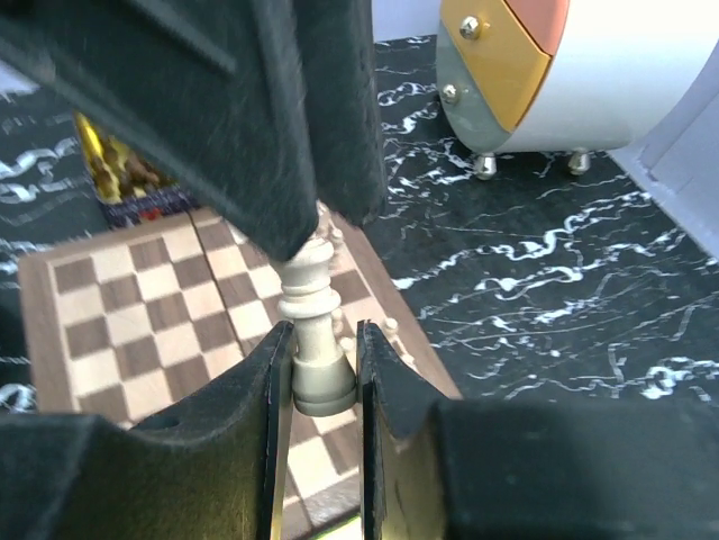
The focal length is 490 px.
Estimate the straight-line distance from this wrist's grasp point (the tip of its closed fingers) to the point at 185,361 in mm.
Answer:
251

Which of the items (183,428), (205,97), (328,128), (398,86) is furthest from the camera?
(398,86)

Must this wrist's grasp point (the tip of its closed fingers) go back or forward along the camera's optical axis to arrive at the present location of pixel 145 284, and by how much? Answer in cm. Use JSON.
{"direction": "forward", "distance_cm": 24.8}

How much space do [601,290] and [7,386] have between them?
534 millimetres

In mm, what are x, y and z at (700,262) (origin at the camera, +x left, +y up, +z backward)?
(-378, 8, -541)

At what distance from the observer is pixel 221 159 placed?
93mm

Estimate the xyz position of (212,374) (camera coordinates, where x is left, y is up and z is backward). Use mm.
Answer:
(110, -78, -361)

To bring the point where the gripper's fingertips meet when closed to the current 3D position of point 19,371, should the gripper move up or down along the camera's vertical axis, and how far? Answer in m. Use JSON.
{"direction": "down", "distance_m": 0.059}

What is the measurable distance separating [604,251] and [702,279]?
0.109 m

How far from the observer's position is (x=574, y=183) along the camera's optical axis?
588 mm

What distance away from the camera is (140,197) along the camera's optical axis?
413mm

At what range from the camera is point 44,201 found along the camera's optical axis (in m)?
0.461

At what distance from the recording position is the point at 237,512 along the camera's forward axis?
0.071 meters

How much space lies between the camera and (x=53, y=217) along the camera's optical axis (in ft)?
1.483

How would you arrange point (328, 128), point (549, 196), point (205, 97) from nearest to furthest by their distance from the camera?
point (205, 97), point (328, 128), point (549, 196)

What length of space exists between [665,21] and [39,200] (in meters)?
0.591

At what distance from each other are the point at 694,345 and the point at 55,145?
0.678 meters

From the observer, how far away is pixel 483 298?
1.540ft

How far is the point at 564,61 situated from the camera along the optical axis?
410mm

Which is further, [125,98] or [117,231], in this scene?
[117,231]

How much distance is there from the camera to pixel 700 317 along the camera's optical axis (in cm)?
49.4

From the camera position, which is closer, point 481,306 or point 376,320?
point 376,320

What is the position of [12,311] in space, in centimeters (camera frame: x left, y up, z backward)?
(28.6, -3.4, -39.3)

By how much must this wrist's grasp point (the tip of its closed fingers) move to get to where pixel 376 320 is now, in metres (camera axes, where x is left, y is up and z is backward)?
(-0.025, -0.023, -0.260)

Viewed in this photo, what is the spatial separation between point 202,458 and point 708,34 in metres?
0.552

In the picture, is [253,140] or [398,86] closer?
[253,140]

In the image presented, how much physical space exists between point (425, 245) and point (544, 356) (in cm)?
15.3
